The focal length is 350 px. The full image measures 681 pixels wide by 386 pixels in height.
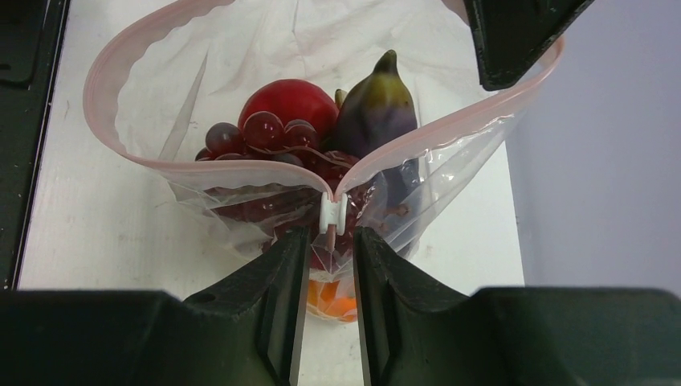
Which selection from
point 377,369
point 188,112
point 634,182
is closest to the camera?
point 377,369

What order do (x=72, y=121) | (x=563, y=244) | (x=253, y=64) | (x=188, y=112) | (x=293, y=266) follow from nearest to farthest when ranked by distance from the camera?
(x=293, y=266) → (x=72, y=121) → (x=188, y=112) → (x=253, y=64) → (x=563, y=244)

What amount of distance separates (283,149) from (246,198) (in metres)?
0.034

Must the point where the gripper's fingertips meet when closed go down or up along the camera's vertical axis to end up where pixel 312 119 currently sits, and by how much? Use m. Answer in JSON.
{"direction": "up", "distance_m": 0.065}

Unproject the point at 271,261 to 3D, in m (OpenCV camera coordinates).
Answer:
(-0.019, 0.020, 0.101)

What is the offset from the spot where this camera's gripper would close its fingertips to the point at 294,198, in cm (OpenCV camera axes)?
(-1.7, -1.6, 0.7)

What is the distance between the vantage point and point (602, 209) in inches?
22.94

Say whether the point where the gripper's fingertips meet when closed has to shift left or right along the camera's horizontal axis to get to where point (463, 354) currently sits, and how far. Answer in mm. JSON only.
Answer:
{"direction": "right", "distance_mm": 17}

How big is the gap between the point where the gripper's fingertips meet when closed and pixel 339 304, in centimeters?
13.4

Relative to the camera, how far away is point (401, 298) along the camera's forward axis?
0.073m

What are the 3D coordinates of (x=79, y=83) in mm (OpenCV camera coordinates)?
(-218, -92, 291)

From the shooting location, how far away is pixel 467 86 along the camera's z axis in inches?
26.05

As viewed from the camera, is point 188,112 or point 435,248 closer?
point 188,112

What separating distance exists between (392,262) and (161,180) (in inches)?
10.90

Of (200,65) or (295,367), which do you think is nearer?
(295,367)

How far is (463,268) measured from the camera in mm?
538

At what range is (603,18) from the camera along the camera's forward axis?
612 millimetres

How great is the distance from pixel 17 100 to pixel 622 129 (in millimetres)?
782

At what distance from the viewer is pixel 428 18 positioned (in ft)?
2.080

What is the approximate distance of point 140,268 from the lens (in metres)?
0.290

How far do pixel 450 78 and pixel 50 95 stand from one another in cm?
57.7

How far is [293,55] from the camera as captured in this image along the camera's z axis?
0.437 m

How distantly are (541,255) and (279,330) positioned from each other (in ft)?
2.327

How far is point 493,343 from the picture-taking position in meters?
0.031

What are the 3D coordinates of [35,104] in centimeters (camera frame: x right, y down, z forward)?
(-23.6, -6.9, 26.9)

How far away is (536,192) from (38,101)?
752mm

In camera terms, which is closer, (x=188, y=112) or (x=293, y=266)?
(x=293, y=266)
